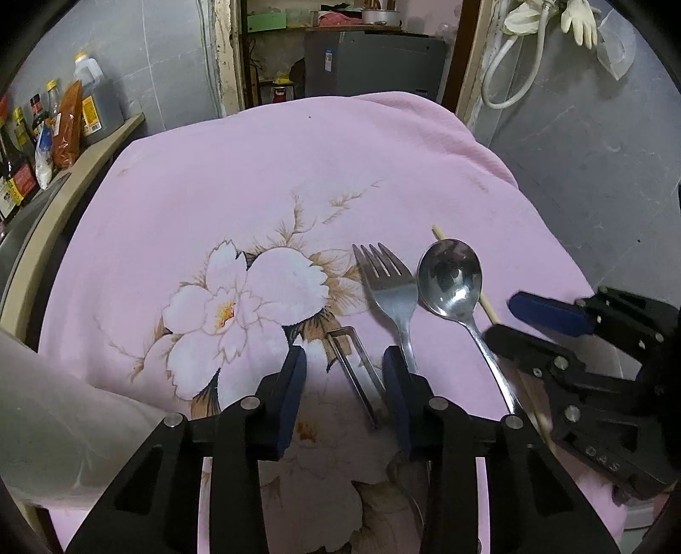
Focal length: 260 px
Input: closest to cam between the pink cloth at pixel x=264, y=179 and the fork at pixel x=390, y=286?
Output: the fork
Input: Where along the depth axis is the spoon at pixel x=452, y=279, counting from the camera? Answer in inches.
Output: 5.2in
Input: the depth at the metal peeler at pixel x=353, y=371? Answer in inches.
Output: 4.8in
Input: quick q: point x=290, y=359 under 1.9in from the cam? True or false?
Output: false
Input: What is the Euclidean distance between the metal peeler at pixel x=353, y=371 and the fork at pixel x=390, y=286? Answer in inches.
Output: 1.8in
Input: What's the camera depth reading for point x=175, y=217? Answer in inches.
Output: 6.7in
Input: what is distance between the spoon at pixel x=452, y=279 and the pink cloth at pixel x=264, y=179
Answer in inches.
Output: 6.3in
